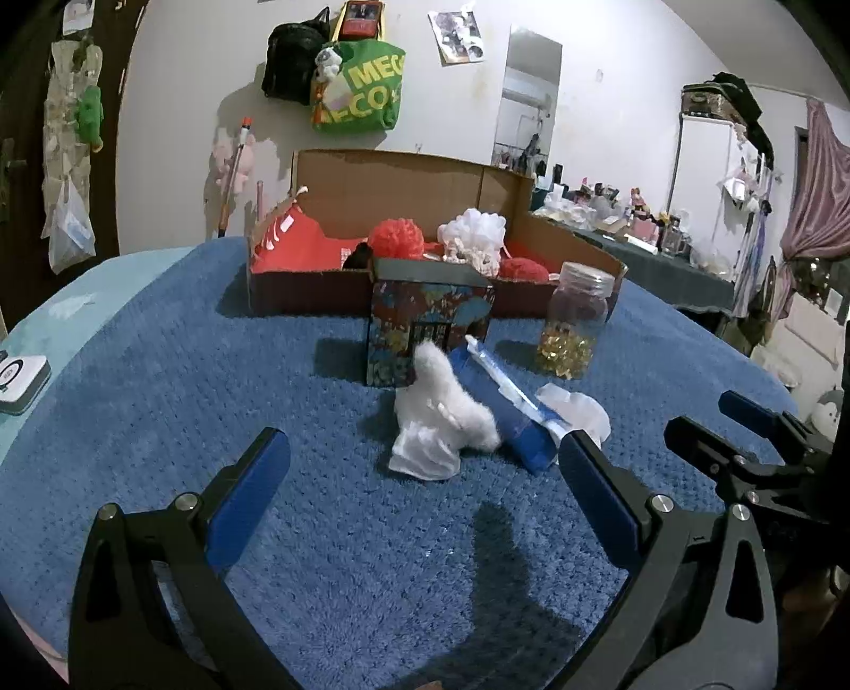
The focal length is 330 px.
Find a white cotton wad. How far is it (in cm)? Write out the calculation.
Position in the image: (438, 415)
Edges: (392, 448), (464, 391)
Size in the image = √((464 - 392)² + (448 - 391)²) = 92 px
Actual size ≈ 3.8 cm
Distance = focal length × actual size / size in the image = 330 × 3.8 / 92 = 13.6 cm
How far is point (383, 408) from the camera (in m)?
0.17
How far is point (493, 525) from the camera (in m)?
0.12
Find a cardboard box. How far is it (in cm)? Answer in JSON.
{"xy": [355, 188], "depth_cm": 43.5}
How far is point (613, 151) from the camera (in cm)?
133.5
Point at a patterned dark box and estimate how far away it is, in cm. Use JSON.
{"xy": [420, 300], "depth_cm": 16.8}
